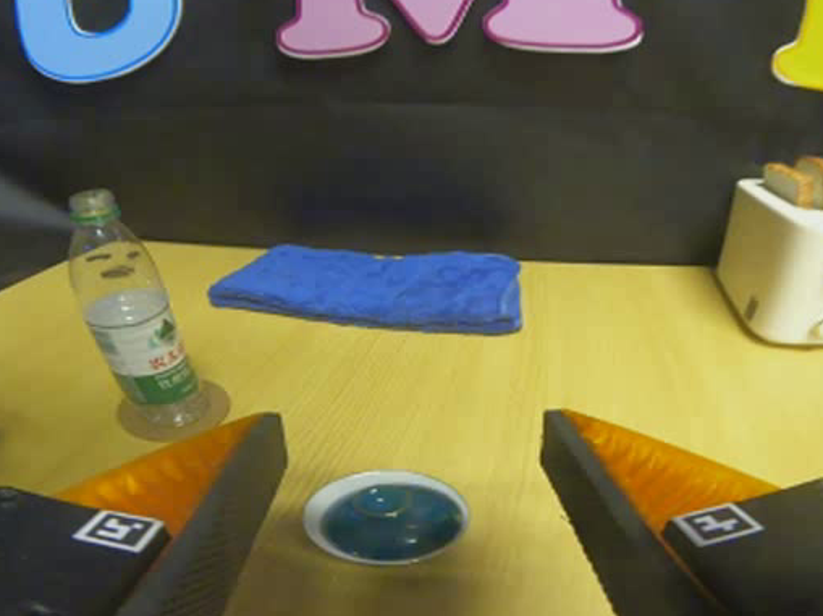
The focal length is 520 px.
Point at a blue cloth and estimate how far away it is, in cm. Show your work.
Position in the image: (367, 286)
Endpoints: (219, 281), (519, 295)
Span in the image = sqrt((519 - 219)^2 + (295 - 281)^2) = 300 px
Physical span ≈ 32.8 cm
Depth = focal length * physical span / span in the image = 520 * 32.8 / 300 = 56.9 cm
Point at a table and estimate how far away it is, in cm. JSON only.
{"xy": [600, 351], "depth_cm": 44.1}
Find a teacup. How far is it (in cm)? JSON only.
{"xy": [385, 516], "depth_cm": 23.9}
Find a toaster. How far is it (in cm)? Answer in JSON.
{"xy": [804, 261], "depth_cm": 36.9}
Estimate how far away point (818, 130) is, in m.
0.455
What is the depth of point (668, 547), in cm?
7.0
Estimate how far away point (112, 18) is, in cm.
52.4
